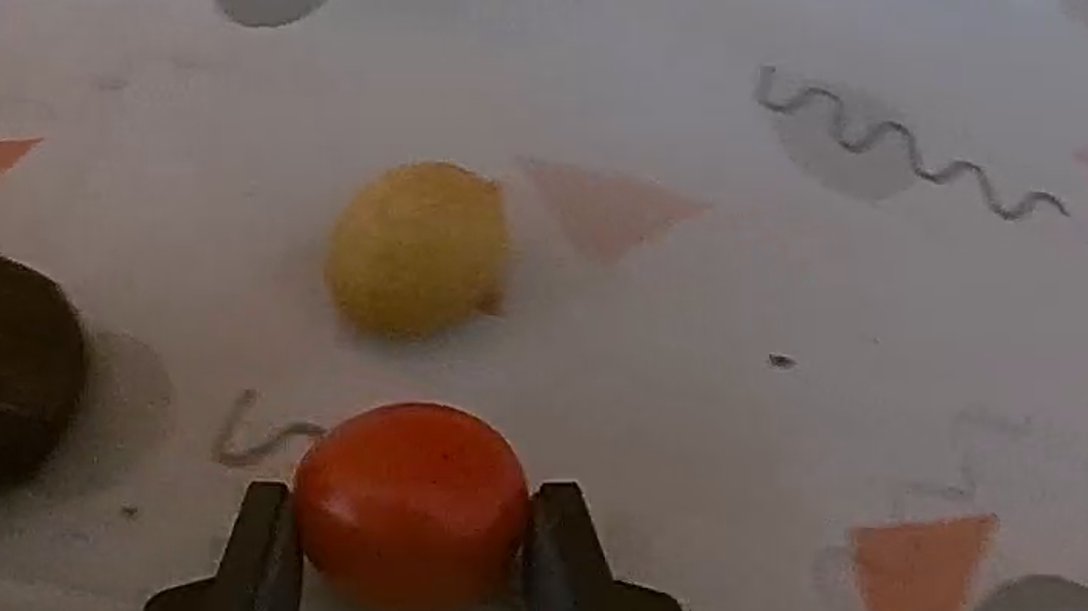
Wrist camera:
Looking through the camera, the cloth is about 142 millimeters away.
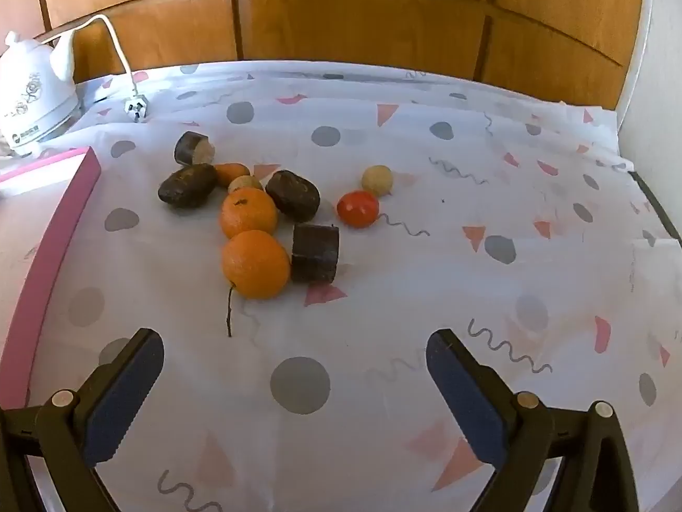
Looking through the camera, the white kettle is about 314 millimeters away.
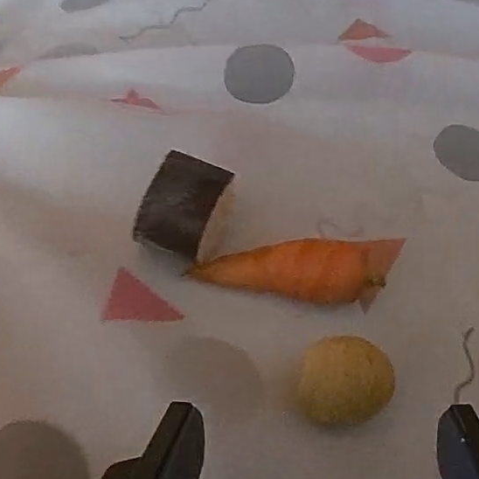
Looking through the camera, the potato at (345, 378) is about 144 millimeters away.
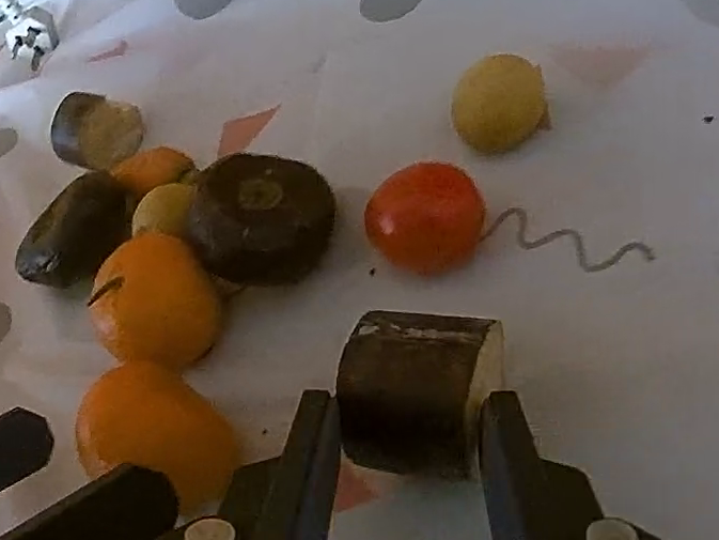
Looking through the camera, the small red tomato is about 161 millimeters away.
